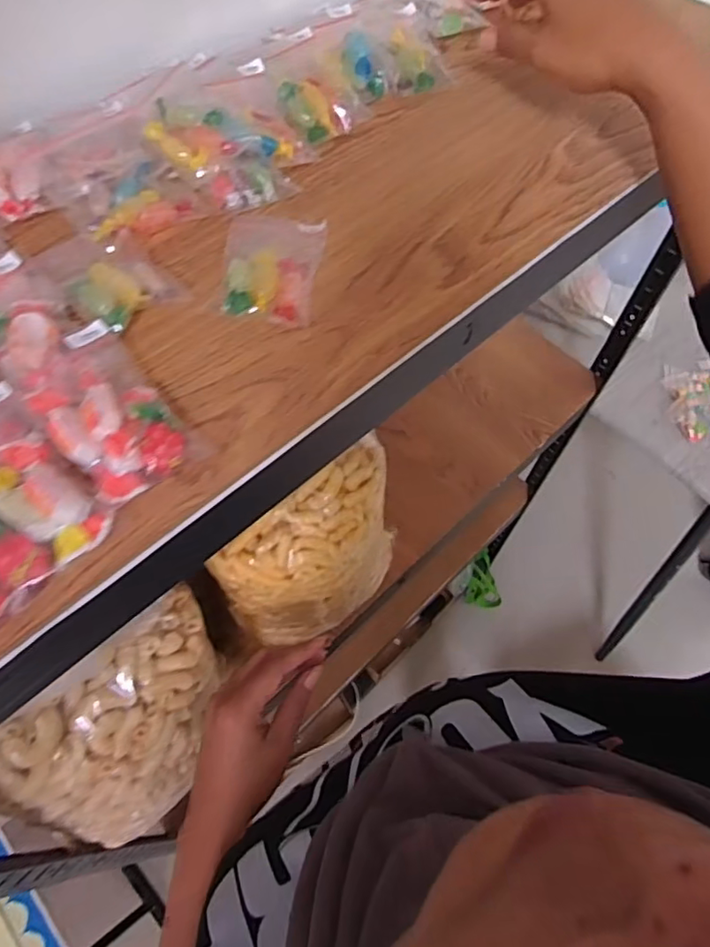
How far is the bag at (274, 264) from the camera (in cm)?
32.6
